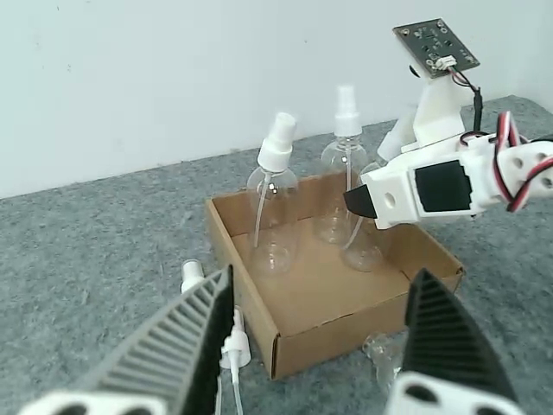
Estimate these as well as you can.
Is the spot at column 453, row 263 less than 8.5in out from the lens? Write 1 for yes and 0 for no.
0
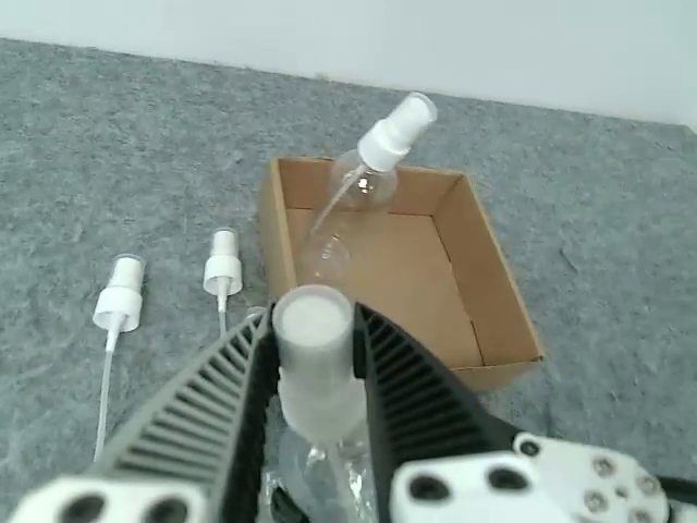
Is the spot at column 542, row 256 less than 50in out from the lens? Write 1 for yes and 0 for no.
1
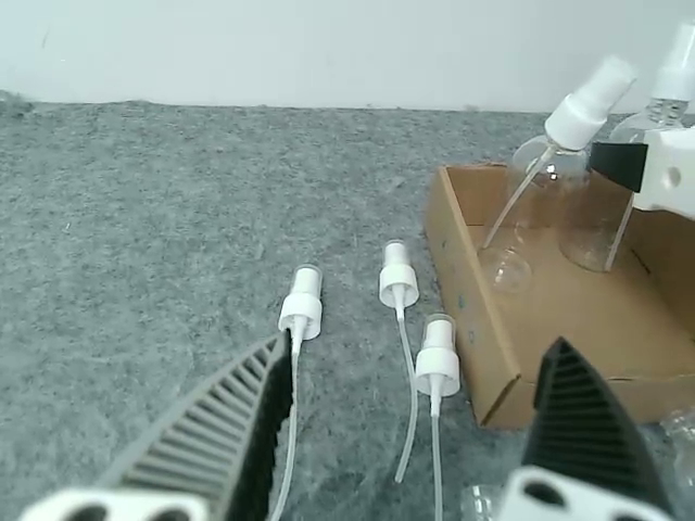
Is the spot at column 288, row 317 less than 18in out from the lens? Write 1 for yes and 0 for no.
1
